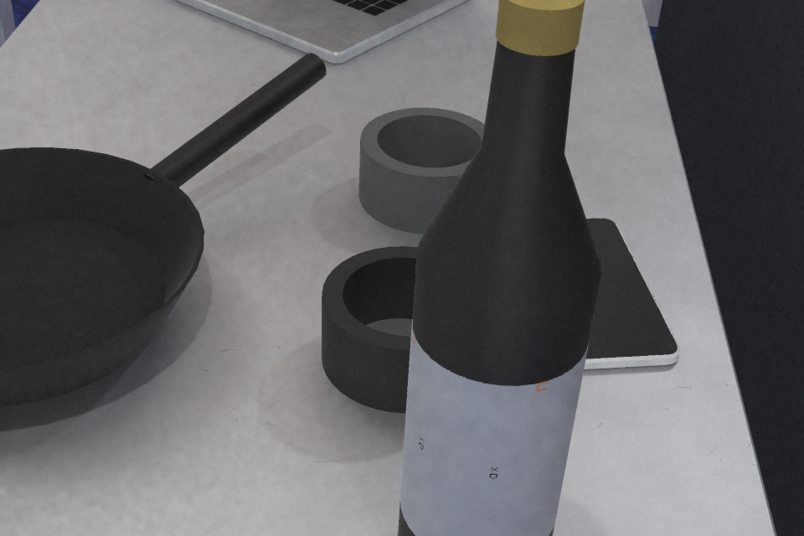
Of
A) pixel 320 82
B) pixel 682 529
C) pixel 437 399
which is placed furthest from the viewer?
pixel 320 82

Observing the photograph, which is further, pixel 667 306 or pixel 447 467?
pixel 667 306

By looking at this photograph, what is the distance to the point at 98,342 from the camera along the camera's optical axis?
2.266ft

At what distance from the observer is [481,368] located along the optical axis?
45.4 centimetres

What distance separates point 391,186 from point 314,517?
10.92 inches

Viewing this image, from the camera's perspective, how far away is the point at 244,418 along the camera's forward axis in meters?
0.65

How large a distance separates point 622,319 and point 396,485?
202 millimetres

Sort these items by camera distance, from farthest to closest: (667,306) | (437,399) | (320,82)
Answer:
(320,82) → (667,306) → (437,399)

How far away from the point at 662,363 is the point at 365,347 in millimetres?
193

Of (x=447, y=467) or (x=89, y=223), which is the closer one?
(x=447, y=467)

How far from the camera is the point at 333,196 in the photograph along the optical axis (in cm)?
84.3

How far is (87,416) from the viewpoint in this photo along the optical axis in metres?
0.64

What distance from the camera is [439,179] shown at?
30.78 inches

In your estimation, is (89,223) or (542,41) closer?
(542,41)

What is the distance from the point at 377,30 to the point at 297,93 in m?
0.23

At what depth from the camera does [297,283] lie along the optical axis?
0.76 metres

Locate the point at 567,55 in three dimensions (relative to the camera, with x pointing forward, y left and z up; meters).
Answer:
(0.403, -0.059, 0.075)

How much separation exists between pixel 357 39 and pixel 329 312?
1.469 feet

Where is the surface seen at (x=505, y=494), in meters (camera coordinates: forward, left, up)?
(0.495, -0.045, -0.099)

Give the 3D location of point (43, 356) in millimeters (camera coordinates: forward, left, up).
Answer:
(678, 214, -53)

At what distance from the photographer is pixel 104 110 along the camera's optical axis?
932 mm

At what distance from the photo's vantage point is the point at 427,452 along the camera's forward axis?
19.61 inches

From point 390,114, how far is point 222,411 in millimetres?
294
